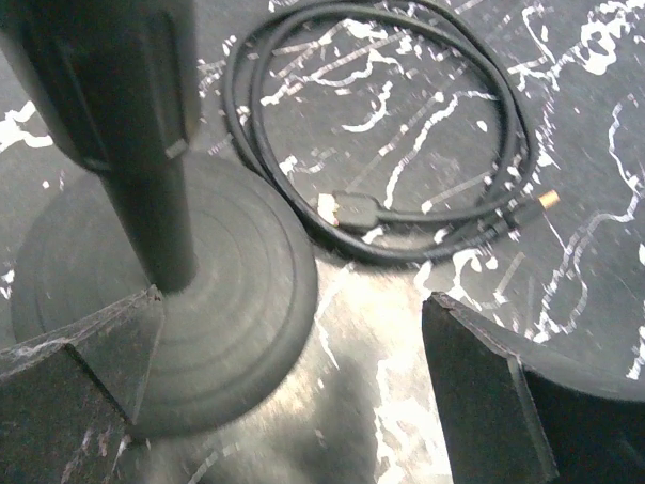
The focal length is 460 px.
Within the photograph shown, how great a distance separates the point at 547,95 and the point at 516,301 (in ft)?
0.413

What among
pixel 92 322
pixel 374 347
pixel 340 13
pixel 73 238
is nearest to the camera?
pixel 92 322

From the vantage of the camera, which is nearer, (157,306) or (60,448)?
(60,448)

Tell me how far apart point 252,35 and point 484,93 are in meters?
0.125

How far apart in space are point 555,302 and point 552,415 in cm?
15.8

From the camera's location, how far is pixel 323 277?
19.4 cm

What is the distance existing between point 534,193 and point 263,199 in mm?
137

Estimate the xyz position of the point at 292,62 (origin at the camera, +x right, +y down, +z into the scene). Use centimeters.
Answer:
(-1.5, -8.9, 23.0)

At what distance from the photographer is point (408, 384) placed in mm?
185

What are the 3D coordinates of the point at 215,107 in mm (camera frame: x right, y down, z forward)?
(-49, -62, 212)

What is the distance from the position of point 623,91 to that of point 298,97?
196 mm

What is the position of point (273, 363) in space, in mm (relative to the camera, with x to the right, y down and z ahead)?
(-18, 46, 172)

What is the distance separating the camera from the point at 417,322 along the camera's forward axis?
0.195 meters

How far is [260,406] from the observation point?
0.170 metres

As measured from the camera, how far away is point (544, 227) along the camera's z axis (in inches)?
8.94

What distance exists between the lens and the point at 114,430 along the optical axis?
4.44 inches

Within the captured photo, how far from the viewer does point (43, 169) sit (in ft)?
0.604

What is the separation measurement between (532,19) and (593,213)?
12.7cm

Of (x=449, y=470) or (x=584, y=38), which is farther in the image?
(x=584, y=38)

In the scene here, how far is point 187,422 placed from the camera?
0.511 ft

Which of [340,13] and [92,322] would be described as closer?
[92,322]

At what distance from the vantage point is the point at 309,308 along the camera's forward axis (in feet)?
0.607

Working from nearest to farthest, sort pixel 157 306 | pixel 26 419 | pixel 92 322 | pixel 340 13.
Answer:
pixel 26 419 < pixel 92 322 < pixel 157 306 < pixel 340 13
